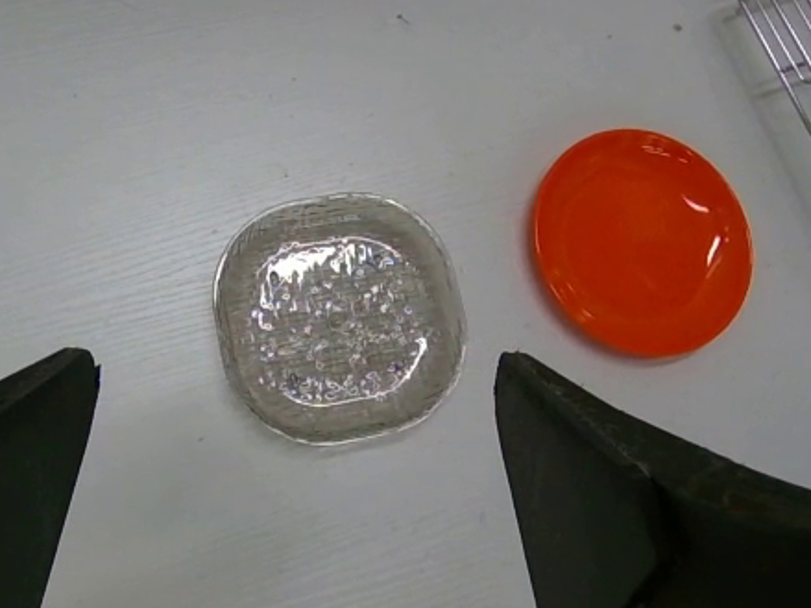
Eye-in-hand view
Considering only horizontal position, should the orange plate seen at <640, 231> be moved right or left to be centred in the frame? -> Left
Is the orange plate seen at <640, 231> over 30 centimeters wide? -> Nope
